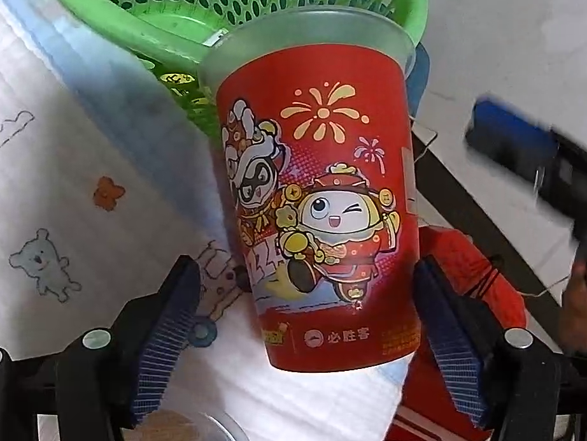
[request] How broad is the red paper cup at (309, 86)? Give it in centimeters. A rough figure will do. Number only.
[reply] 6
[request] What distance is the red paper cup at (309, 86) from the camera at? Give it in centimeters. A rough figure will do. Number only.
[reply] 12
